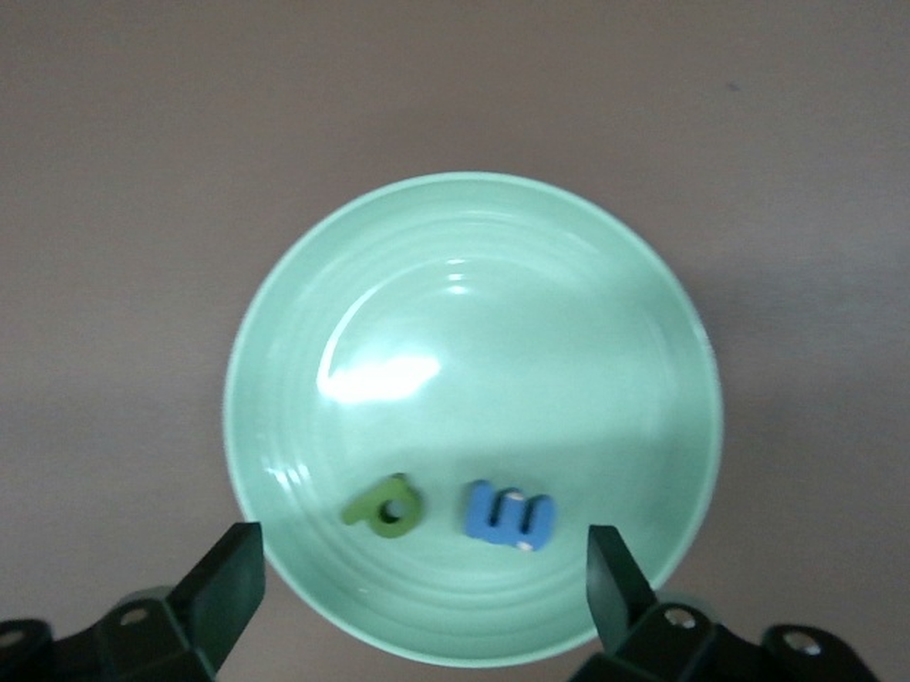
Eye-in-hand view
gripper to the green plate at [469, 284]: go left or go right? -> Should be right.
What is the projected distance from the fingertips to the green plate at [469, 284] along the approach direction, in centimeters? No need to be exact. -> Looks like 9 centimeters.
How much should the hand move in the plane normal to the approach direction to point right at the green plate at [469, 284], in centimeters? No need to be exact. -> You'd move 1 centimeter right and 8 centimeters up.
